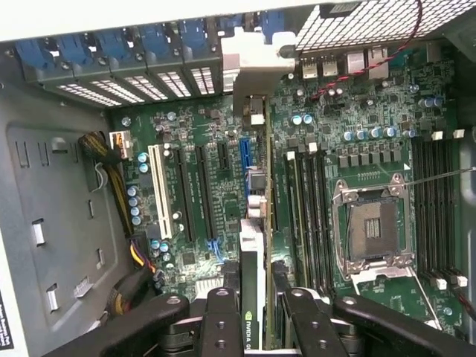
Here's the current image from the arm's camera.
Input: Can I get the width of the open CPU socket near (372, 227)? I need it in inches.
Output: around 3.1 inches
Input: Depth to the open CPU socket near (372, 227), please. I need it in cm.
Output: around 28.9 centimeters
